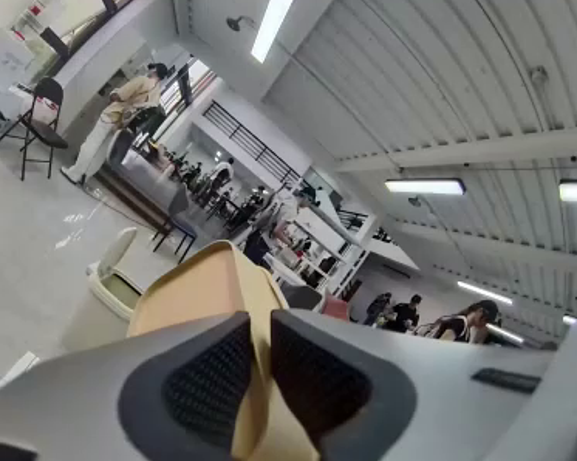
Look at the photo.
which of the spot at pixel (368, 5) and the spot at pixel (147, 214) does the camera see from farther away the spot at pixel (147, 214)
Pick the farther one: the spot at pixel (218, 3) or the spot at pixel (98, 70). the spot at pixel (218, 3)
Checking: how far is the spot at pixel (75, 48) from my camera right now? about 1.63 m
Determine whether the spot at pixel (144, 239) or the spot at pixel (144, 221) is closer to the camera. the spot at pixel (144, 239)
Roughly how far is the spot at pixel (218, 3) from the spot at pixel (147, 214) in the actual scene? about 3.20 m
